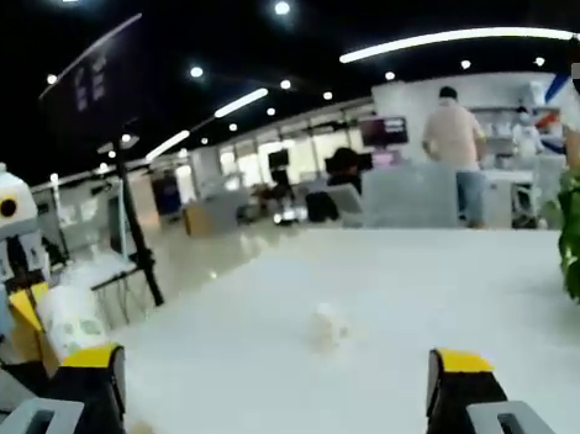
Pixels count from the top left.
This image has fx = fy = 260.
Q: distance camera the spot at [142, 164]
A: The range from the camera to the spot at [142, 164] is 478 cm.
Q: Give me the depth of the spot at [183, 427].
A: The camera is separated from the spot at [183, 427] by 26 cm.
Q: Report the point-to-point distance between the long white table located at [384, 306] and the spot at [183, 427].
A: The distance from the long white table located at [384, 306] to the spot at [183, 427] is 45 cm.
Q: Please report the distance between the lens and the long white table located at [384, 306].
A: The camera is separated from the long white table located at [384, 306] by 52 cm.
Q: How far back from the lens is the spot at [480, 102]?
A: The z-distance from the camera to the spot at [480, 102] is 347 cm.
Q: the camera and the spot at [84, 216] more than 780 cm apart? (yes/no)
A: No
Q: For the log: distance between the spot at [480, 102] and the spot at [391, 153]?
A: The 3D distance between the spot at [480, 102] and the spot at [391, 153] comes to 266 cm.
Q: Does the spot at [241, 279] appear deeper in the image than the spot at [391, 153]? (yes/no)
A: No
